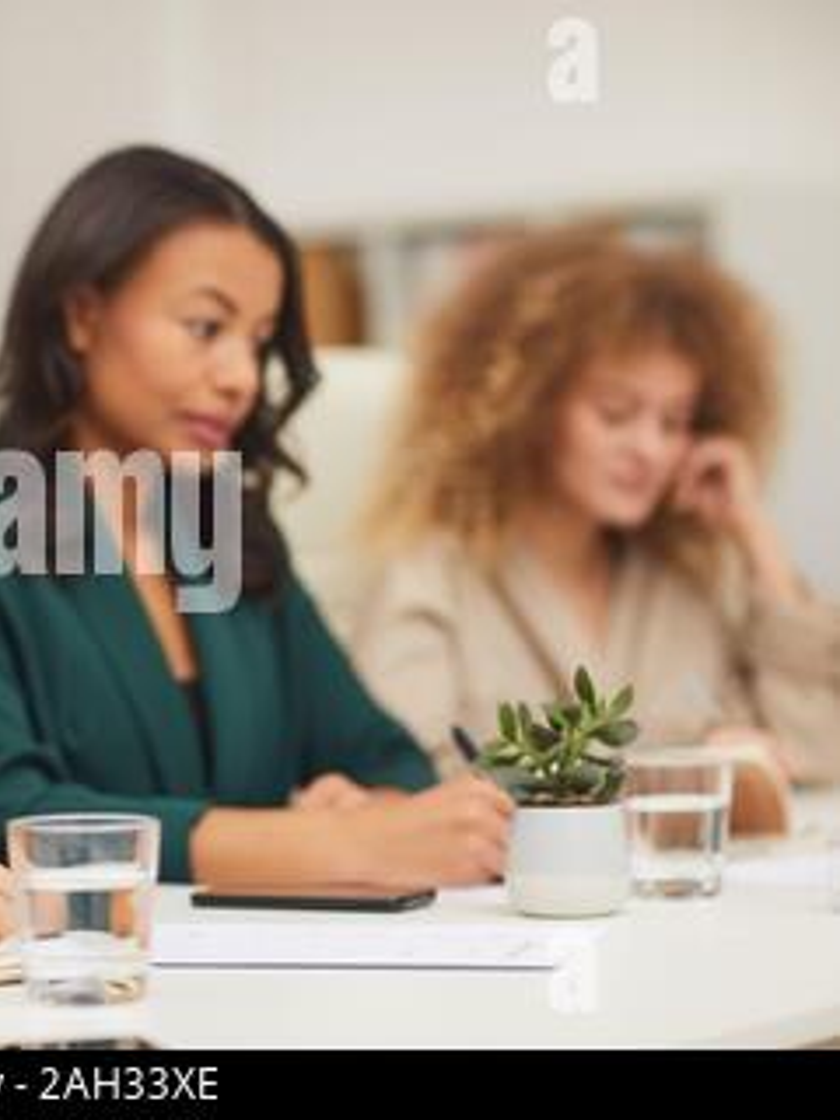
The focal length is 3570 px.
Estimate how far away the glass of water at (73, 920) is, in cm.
187.8
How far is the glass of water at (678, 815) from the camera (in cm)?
225.6
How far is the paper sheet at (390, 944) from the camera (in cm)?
201.8
